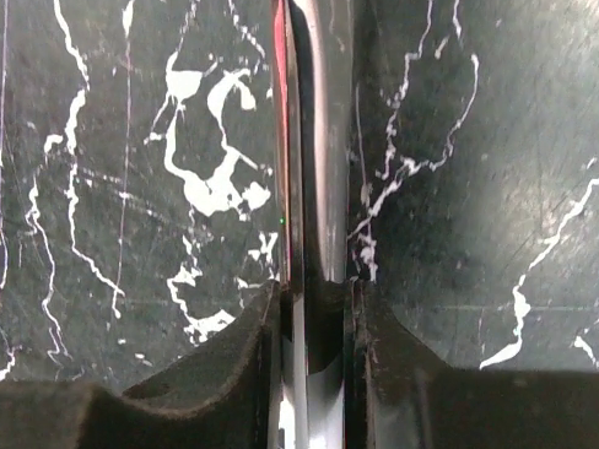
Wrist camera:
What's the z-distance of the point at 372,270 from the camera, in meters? Roughly 0.146m.
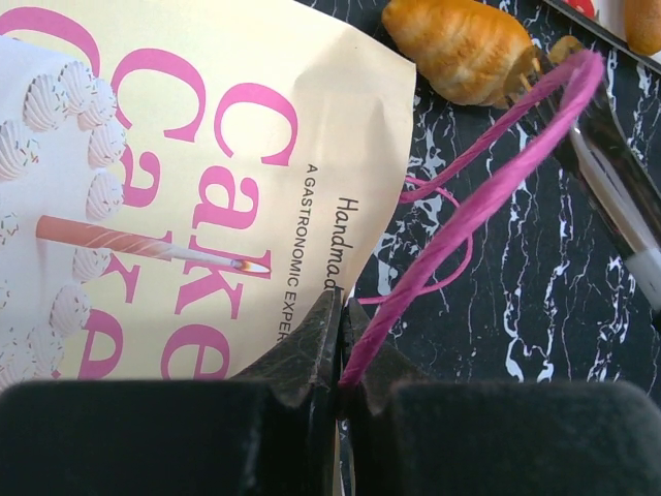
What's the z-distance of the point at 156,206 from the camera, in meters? Roughly 0.157m.
